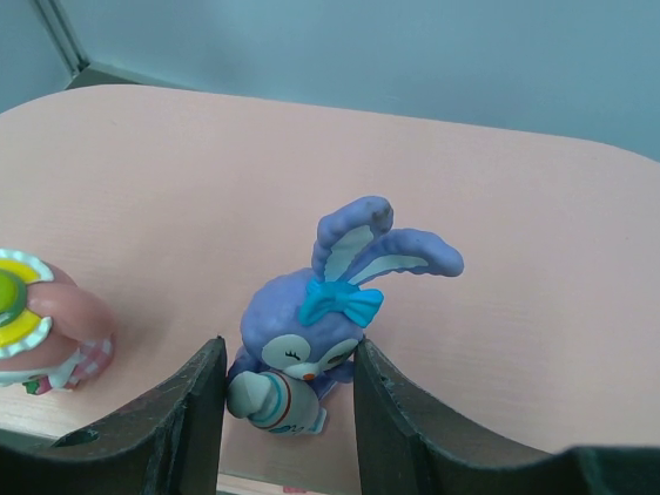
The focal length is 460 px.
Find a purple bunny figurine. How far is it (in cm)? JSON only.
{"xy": [308, 317], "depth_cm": 12.0}
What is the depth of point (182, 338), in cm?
18.2
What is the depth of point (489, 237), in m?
0.203
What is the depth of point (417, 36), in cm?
55.9
